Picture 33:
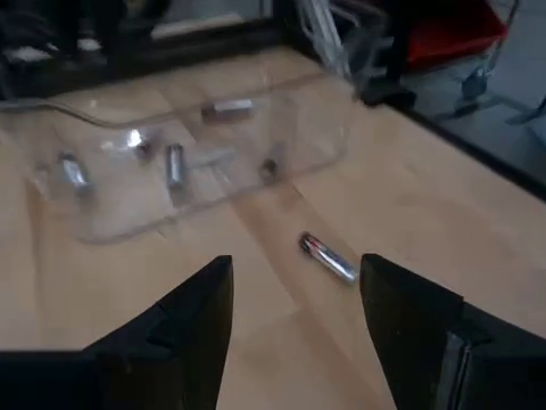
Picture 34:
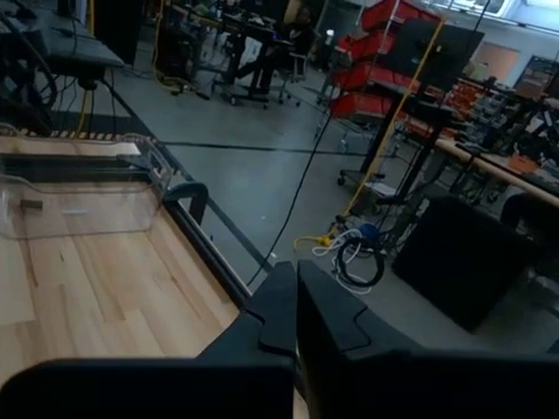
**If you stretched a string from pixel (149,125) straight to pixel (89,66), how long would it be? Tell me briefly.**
Between pixel (149,125) and pixel (89,66), the distance is 229.4 centimeters.

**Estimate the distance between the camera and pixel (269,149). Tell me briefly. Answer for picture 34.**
In camera coordinates, pixel (269,149) has a depth of 359.1 centimeters.

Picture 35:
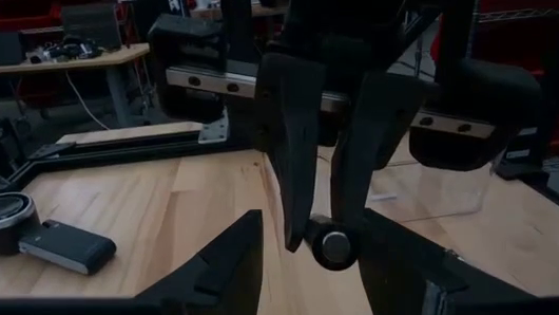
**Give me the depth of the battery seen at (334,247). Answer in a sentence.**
The camera's distance to the battery seen at (334,247) comes out to 10.2 centimeters.

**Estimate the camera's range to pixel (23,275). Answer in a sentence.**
In this image, the depth of pixel (23,275) is roughly 35.3 centimeters.

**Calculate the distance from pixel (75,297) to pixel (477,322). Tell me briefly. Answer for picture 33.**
The estimated distance from pixel (477,322) to pixel (75,297) is 20.9 centimeters.

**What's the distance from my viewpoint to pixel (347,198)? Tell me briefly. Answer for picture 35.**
The distance from the camera to pixel (347,198) is 13.0 centimeters.

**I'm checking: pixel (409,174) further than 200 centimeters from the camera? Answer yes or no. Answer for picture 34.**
Yes.

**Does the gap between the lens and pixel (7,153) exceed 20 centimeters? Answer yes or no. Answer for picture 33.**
Yes.

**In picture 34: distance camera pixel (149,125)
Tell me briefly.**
The picture puts pixel (149,125) at a depth of 308.5 centimeters.

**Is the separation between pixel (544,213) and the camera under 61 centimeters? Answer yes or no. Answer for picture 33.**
Yes.

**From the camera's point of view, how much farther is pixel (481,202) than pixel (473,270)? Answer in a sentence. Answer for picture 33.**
How much farther pixel (481,202) is than pixel (473,270) from the camera: 4.6 centimeters.

